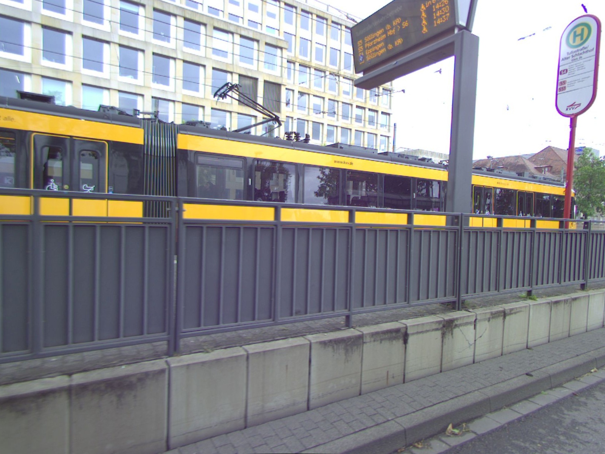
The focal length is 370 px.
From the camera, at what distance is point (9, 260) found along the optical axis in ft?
6.08

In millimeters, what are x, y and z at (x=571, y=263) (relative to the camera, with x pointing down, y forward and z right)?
(479, 5215, 3708)

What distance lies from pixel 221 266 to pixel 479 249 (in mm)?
2928

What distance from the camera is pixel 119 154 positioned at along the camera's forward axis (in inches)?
360

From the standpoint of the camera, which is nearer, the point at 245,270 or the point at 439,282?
the point at 245,270

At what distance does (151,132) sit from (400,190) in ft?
30.2

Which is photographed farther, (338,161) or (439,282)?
(338,161)

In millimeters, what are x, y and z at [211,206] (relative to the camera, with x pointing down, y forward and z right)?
(-548, 10386, -2552)

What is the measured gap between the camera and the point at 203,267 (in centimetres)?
241

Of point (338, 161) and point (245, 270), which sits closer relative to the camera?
point (245, 270)

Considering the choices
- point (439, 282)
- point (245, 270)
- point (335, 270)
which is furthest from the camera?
point (439, 282)

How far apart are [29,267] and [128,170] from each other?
802 centimetres

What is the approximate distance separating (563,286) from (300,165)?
808 centimetres

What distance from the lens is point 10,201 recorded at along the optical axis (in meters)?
7.97

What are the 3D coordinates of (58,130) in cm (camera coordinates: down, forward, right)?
(-212, 840, -558)

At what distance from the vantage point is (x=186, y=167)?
10039 mm

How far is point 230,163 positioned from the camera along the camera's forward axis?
421 inches

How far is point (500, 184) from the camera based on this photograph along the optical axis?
18034mm

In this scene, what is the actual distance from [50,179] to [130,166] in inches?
68.7

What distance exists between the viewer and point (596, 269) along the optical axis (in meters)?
5.70

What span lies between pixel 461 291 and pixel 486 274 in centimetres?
51

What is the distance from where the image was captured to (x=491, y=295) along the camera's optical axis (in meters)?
4.41

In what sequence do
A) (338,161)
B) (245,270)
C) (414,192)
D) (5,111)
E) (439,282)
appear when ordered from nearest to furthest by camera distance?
(245,270) → (439,282) → (5,111) → (338,161) → (414,192)
